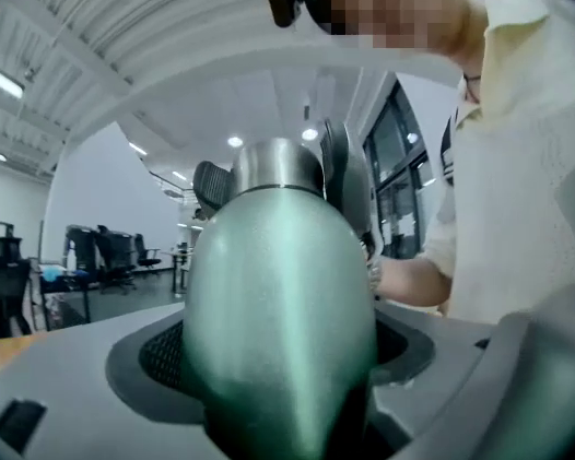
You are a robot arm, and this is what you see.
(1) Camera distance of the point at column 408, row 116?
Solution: Approximately 3.11 m
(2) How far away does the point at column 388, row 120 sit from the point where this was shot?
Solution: Approximately 3.86 m
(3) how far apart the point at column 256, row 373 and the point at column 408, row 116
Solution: Approximately 5.20 m
